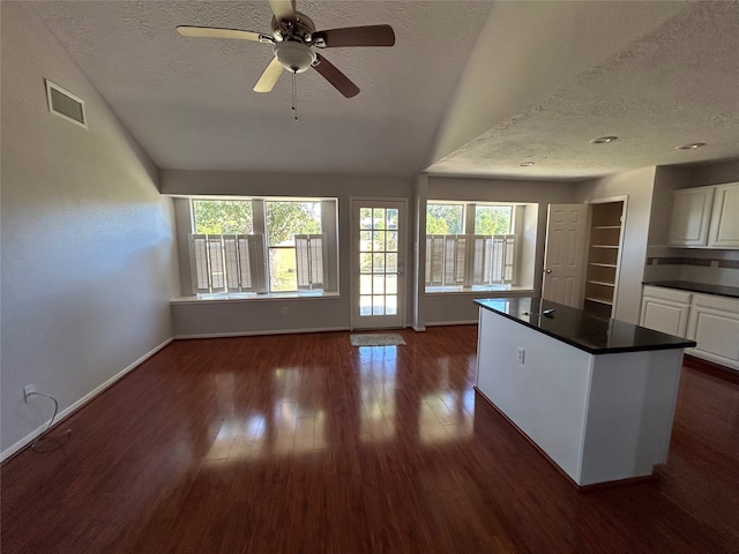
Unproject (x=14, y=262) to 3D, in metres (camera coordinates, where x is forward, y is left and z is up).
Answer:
(1.98, 2.37, 0.10)

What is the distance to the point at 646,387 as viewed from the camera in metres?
1.70

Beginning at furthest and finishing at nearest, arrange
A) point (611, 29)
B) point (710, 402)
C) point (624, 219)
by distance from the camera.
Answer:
point (624, 219)
point (710, 402)
point (611, 29)

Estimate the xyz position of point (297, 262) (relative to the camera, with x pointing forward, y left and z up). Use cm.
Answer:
(464, 113, 23)

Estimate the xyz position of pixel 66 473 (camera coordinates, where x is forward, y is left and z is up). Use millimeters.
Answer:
(1834, 1872, -1216)

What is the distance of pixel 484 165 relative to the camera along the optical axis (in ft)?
12.4

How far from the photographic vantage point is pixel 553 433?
190cm

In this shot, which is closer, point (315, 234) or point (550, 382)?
point (550, 382)

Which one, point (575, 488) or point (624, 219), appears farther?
point (624, 219)

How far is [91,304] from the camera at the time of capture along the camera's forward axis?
8.80ft

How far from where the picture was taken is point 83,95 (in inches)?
101

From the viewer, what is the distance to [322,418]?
2.38 metres

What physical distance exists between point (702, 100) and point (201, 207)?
5.25 m

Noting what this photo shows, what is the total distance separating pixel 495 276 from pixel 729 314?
8.60ft

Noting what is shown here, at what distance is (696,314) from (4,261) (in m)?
6.24

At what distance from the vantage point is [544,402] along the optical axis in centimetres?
198

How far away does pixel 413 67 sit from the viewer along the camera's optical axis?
8.93 ft

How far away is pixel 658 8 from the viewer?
1.25m

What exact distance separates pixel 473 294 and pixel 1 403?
507cm

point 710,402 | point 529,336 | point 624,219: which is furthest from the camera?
point 624,219

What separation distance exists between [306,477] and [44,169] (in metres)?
2.89

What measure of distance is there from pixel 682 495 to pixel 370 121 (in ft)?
12.6

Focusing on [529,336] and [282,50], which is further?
[529,336]
